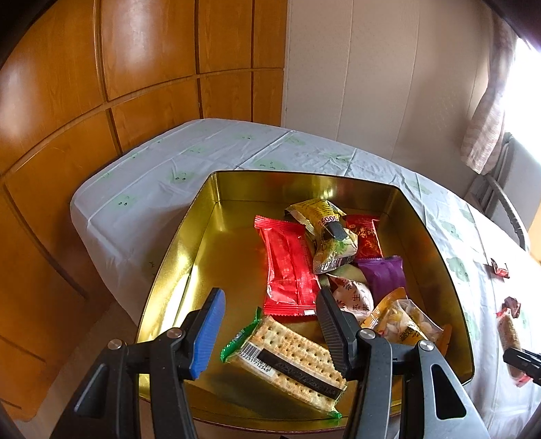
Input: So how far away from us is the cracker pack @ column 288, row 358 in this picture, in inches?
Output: 5.3 in
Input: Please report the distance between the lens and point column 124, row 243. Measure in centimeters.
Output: 24.4 cm
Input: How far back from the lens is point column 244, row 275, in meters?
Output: 0.218 m
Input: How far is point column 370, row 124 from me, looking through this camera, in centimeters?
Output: 118.2 cm
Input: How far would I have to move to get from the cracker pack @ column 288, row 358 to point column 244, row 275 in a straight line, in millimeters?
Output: 104 mm
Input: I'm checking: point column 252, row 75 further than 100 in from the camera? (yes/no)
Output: no
